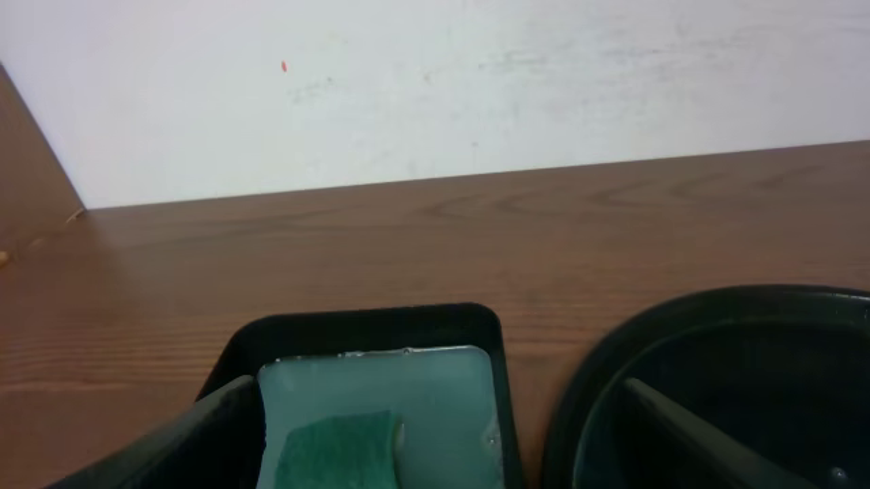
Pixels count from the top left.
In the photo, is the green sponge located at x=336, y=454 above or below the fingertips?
The green sponge located at x=336, y=454 appears below the fingertips in the photo.

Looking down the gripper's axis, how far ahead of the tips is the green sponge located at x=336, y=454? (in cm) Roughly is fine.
9 cm forward.

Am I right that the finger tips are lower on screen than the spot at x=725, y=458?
No.

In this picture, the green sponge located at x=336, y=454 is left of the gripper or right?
Left for the green sponge located at x=336, y=454.

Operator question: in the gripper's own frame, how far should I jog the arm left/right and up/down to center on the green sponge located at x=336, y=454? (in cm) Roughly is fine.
It's 5 cm left and 13 cm down.

